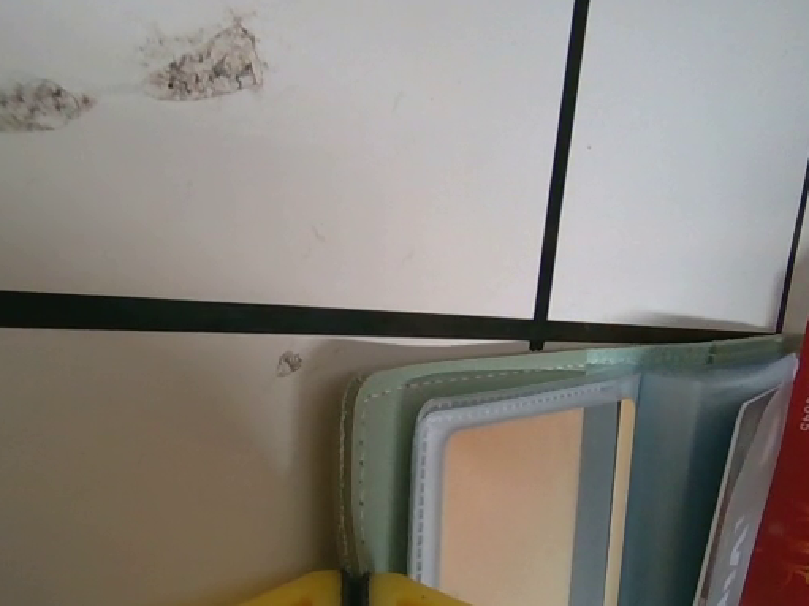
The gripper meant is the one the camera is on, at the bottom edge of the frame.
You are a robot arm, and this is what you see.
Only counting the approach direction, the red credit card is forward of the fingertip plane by 51 mm.
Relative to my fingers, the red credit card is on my right.
